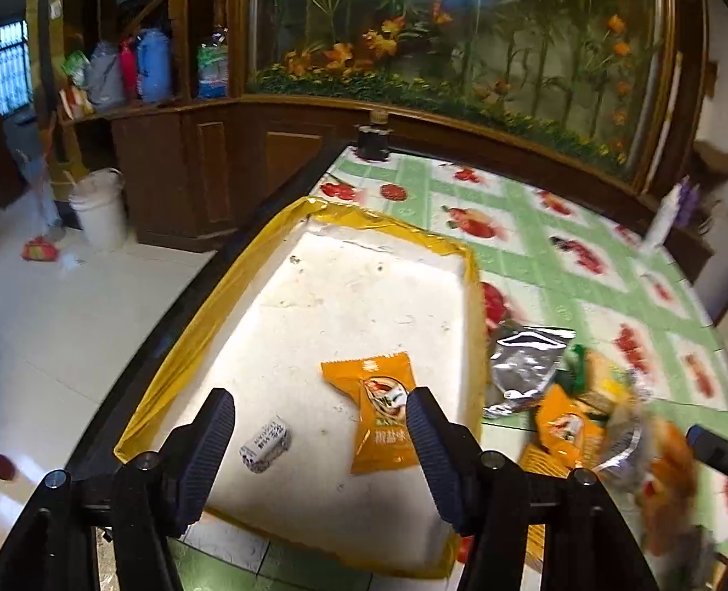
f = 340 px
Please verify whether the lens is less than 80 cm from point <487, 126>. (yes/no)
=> No.
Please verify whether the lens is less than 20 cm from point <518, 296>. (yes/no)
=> No.
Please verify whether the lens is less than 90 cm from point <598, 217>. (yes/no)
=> Yes.
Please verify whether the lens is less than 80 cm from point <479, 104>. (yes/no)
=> No.
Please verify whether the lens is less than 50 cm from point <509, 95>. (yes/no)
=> No.
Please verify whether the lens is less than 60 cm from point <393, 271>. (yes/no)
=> Yes.
